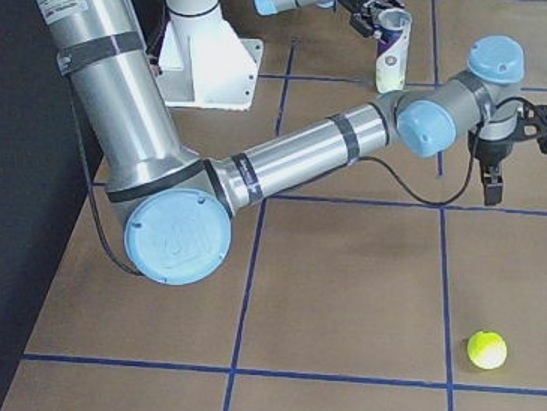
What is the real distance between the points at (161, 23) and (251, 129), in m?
0.348
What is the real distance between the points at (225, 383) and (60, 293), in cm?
39.7
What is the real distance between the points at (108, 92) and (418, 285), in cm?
72.8
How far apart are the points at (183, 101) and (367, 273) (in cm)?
67.1
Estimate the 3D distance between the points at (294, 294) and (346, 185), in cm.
29.8
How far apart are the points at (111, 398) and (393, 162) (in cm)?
77.1
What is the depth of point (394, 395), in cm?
99.8
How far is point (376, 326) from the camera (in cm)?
107.3
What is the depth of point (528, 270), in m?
1.145
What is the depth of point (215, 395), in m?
1.000
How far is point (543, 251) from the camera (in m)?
1.178
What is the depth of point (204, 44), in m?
1.334
